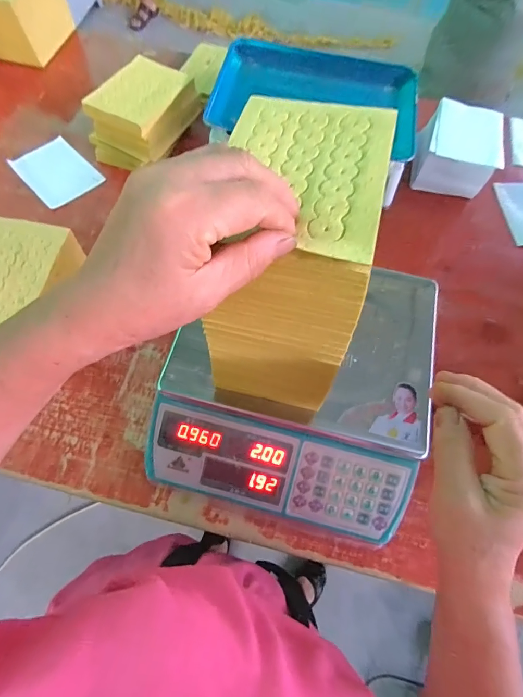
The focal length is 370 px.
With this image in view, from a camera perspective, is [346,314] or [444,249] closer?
[346,314]

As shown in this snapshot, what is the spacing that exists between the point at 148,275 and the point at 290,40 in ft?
8.969

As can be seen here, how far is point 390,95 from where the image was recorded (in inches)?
24.32

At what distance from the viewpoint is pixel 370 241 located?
216 millimetres

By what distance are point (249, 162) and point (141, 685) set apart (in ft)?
0.870

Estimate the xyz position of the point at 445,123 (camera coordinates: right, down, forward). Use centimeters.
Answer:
(31.5, -38.6, 62.9)

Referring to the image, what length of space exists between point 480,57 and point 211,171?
96.51 inches

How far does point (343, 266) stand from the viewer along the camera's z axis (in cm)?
21.3

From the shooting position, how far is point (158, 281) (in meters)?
0.175

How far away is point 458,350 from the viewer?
21.57 inches

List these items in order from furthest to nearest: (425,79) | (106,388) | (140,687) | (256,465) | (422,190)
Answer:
(425,79) → (422,190) → (106,388) → (256,465) → (140,687)

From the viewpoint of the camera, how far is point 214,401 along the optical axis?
0.418m

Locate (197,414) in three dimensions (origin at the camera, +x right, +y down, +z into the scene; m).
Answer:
(-0.072, 0.074, 0.413)

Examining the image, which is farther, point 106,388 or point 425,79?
point 425,79

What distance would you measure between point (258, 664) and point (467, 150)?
2.362 feet

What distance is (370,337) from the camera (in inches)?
16.83

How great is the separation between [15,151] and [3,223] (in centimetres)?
30.9

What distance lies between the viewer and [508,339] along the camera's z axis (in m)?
0.547

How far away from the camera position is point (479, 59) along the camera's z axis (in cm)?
186.2

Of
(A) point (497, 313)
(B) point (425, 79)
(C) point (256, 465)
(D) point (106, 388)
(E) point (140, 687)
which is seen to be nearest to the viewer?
(E) point (140, 687)

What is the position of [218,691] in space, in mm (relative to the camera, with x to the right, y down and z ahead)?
(-22, 176, 188)

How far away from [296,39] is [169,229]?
108.50 inches
